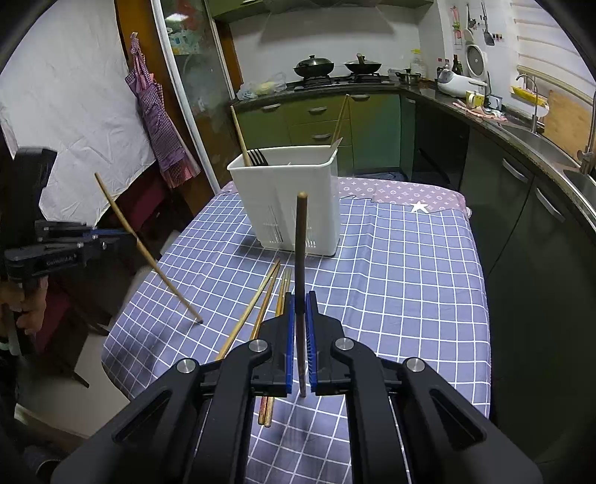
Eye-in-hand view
Operator: Could you estimate how far the spot at <166, 341> is from the camera? Use m.
Robot: Approximately 0.296 metres
Operator: Please tell me the depth of the spot at <387, 258> as seen from the camera. Use m.
Robot: Approximately 0.339 metres
Operator: I want the one farther from the camera, the spot at <197, 108> or the spot at <485, 171>.
Robot: The spot at <197, 108>
Operator: Distance of the spot at <255, 260> from the lens? Use m.
Robot: Approximately 0.387 metres
Operator: How far away does the spot at <177, 197> sit from the point where this was shot? Use m.
Robot: Approximately 1.511 metres
Operator: How far do you reckon the spot at <448, 238> is from the spot at <485, 171>? Use m.
Robot: Approximately 0.619 metres
Operator: Work out how far the spot at <166, 341> is from the spot at <177, 197>. Use m.
Robot: Approximately 1.475 metres
